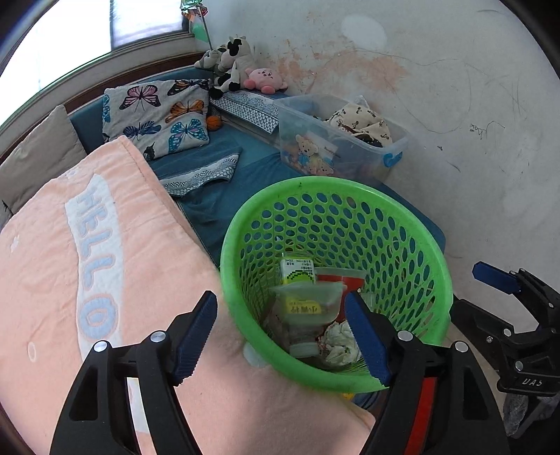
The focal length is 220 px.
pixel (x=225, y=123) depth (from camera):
105.4 cm
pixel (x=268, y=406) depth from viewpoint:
12.4 cm
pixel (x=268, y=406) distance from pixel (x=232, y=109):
114.7 cm
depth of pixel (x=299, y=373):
13.4 cm
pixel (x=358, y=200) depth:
30.4 cm
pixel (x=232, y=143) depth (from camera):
91.3 cm
